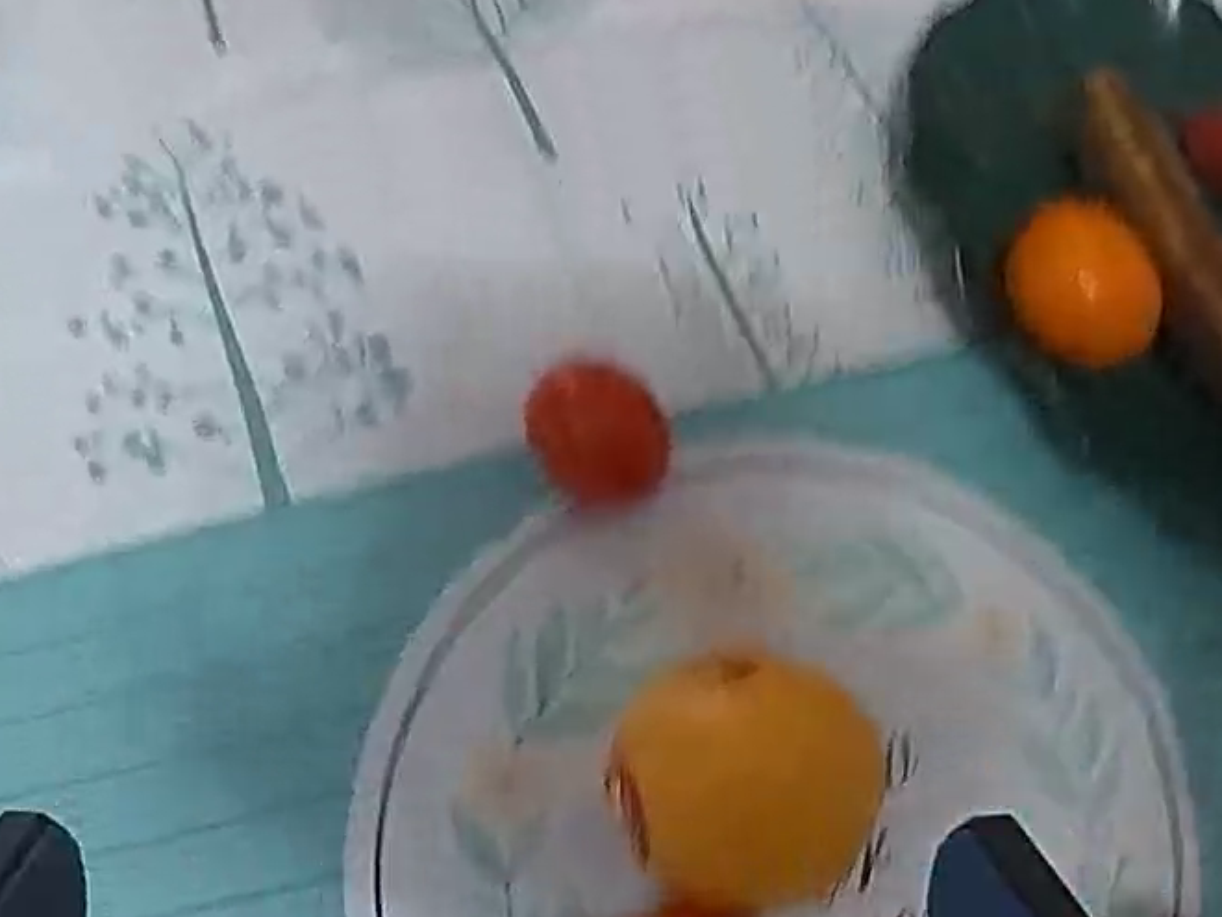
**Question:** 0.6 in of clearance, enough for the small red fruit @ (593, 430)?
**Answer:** Nope.

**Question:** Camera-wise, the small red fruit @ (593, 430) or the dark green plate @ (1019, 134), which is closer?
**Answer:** The small red fruit.

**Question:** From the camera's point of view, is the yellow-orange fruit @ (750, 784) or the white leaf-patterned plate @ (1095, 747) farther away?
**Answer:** The white leaf-patterned plate.

